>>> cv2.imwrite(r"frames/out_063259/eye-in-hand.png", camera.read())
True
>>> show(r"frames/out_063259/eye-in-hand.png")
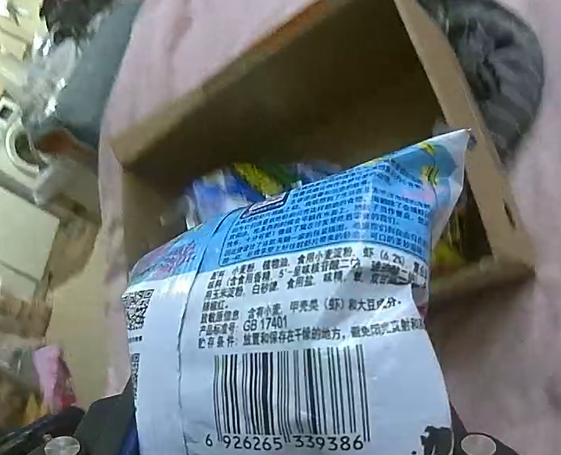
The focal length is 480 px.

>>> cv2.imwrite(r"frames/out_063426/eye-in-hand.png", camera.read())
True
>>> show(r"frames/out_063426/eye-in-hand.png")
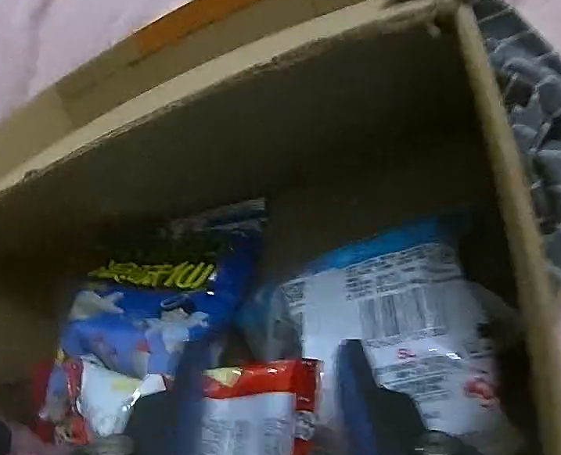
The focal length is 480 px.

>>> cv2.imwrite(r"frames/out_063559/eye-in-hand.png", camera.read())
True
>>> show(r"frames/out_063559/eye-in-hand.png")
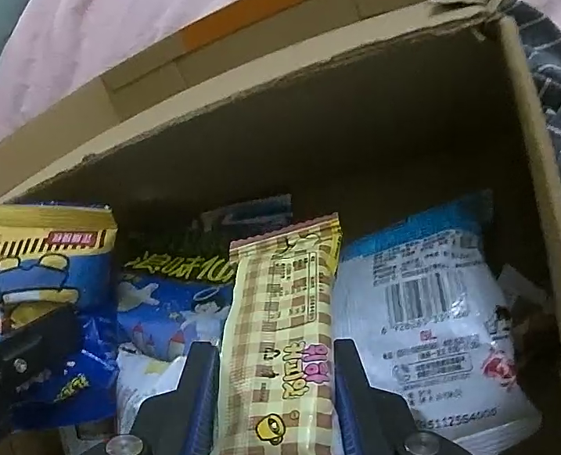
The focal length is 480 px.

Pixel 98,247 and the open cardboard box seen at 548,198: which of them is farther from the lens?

pixel 98,247

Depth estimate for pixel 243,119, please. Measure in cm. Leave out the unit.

16.4

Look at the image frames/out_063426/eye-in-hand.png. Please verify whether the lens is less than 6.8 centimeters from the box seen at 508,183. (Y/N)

N

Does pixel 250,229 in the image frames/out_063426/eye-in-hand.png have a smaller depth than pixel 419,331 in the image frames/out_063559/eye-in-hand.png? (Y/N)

N

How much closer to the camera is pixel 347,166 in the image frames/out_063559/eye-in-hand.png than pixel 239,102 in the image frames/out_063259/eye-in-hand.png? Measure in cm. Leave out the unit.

13.2

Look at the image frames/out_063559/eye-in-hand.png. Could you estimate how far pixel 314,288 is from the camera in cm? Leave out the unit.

12.9

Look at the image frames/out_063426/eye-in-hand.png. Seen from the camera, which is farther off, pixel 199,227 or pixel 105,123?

pixel 199,227

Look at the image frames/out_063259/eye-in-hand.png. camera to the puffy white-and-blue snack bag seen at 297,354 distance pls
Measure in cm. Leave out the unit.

7.5

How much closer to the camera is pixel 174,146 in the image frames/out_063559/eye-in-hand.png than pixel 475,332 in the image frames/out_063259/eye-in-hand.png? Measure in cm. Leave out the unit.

9.2

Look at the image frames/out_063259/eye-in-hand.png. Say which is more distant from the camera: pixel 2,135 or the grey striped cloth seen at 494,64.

pixel 2,135

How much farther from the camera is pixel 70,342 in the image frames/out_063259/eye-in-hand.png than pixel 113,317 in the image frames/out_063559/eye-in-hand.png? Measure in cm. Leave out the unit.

177.8

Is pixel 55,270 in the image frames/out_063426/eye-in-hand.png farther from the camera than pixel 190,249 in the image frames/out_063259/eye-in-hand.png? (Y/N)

Y

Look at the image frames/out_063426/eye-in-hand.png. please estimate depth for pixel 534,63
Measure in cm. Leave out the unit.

20.3

